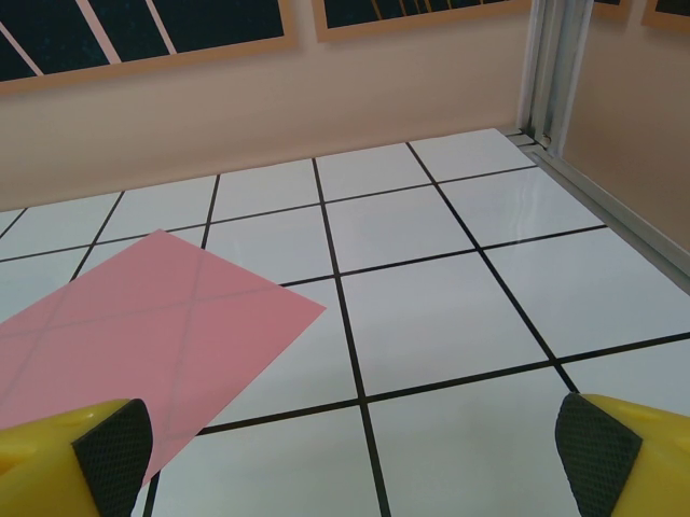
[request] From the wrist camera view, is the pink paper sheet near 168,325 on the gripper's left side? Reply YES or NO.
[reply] YES.
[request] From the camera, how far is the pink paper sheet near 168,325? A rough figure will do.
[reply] 27 centimetres.
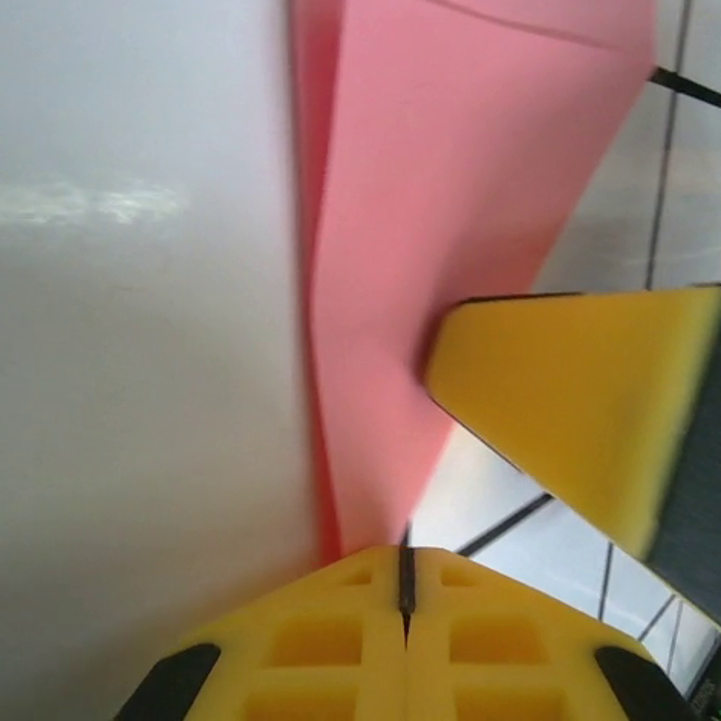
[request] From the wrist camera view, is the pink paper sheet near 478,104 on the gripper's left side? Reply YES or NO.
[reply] NO.
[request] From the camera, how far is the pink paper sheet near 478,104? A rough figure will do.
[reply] 10 centimetres.
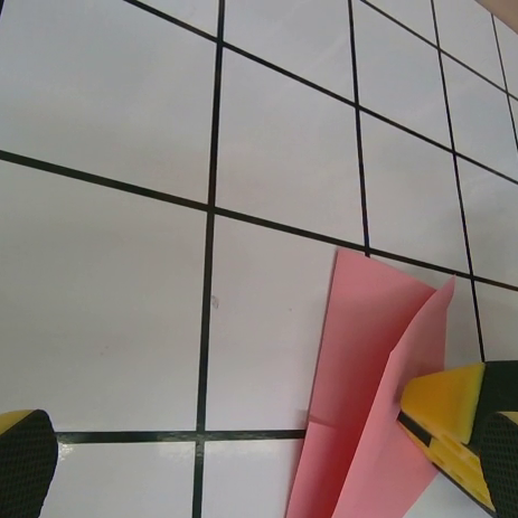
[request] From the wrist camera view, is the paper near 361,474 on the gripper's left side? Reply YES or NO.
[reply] NO.
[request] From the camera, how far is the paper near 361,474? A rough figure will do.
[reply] 21 centimetres.
